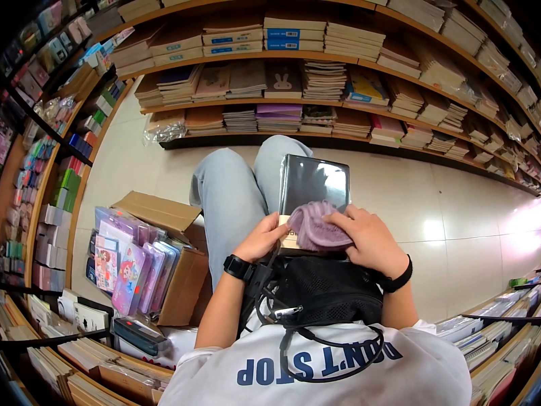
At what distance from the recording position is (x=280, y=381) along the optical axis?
0.585 feet

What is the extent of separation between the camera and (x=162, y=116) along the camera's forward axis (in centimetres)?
84.8

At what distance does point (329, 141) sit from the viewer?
98.3 centimetres

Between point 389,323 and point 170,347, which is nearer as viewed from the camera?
point 389,323

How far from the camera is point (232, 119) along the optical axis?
863 millimetres

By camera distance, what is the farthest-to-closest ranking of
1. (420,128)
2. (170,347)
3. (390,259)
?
(420,128) → (170,347) → (390,259)

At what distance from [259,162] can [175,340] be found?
703 millimetres

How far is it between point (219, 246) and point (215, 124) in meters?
0.679

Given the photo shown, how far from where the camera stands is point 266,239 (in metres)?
0.363

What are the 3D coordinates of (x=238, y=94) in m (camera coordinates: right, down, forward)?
(-0.129, -0.427, 0.733)

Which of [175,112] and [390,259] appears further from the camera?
[175,112]

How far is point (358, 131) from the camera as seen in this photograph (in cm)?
90.7

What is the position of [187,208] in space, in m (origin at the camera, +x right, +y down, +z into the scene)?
(-0.309, 0.019, 0.728)

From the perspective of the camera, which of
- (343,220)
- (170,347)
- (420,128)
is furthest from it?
(420,128)

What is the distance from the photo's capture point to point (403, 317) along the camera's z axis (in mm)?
271

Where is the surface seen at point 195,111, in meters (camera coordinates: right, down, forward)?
(-0.375, -0.458, 0.921)

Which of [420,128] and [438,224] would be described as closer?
[420,128]

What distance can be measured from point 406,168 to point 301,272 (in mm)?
1028

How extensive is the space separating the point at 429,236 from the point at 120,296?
1.402 metres

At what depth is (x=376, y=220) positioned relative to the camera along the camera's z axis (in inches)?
12.72

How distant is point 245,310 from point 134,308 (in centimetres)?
36.9

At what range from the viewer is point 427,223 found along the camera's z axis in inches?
36.12

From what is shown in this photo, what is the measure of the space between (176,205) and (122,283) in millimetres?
364
